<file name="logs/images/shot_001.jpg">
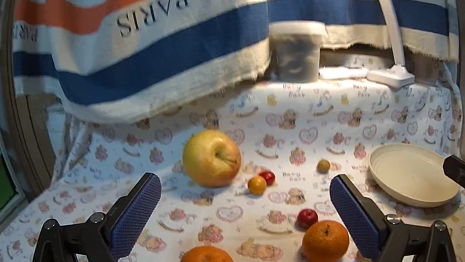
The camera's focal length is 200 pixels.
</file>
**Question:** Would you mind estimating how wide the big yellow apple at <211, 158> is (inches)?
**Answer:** 3.5

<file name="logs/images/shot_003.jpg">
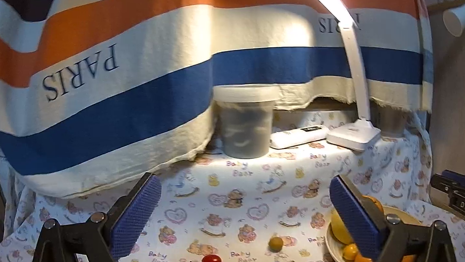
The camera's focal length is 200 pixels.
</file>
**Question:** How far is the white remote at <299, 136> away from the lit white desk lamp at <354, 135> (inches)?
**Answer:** 4.2

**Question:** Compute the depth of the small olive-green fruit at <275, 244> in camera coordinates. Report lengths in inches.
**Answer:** 10.5

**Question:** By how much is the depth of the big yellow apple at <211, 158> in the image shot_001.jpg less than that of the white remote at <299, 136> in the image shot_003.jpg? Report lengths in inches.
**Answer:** 3.1

